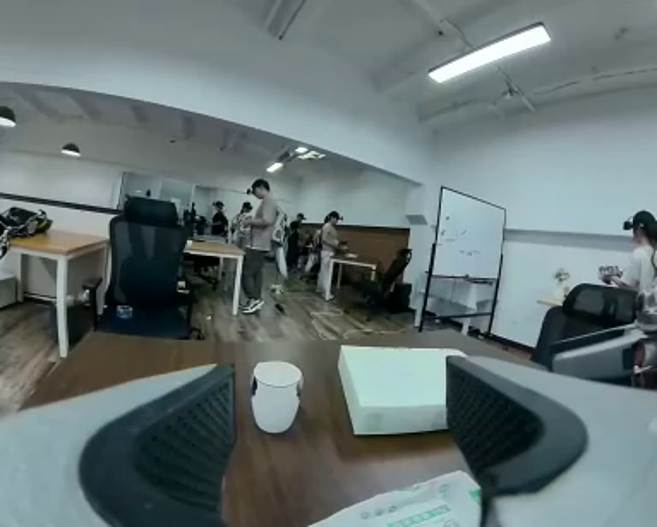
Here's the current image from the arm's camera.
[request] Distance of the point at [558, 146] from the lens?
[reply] 227.7 cm
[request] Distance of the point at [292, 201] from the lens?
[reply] 603.9 cm
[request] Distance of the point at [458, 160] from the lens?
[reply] 348.9 cm
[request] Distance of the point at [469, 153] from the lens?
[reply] 332.8 cm
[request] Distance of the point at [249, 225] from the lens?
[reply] 292.9 cm
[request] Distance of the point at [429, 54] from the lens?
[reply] 237.1 cm
